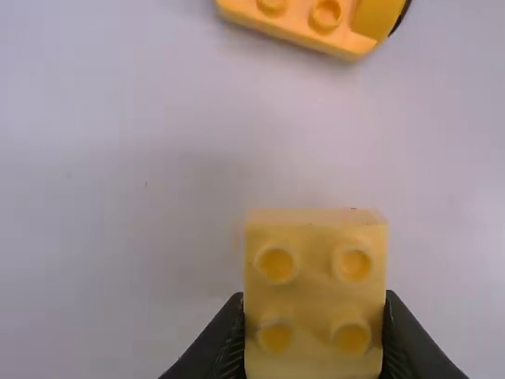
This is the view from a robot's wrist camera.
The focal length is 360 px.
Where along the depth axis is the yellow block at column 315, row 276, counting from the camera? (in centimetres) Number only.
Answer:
7.8
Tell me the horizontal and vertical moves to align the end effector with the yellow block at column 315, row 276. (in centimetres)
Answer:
0.2 right, 2.0 up
